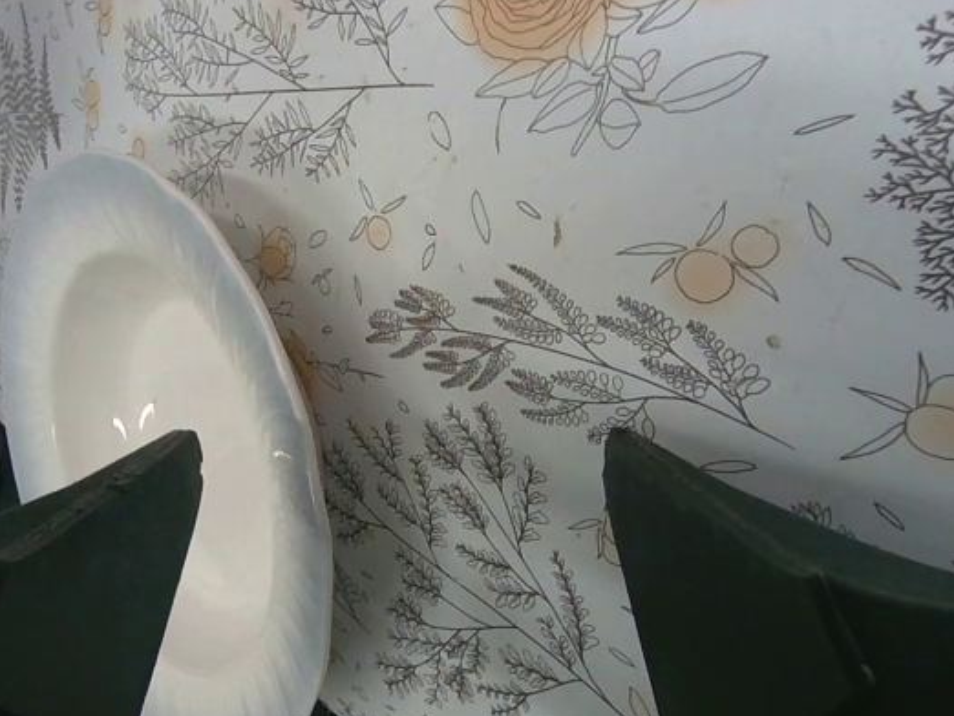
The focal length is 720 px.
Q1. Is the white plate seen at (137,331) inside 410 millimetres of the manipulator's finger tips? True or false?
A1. True.

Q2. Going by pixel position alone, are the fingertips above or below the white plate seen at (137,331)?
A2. Below.

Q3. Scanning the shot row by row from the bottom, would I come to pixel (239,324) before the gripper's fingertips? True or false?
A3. False.

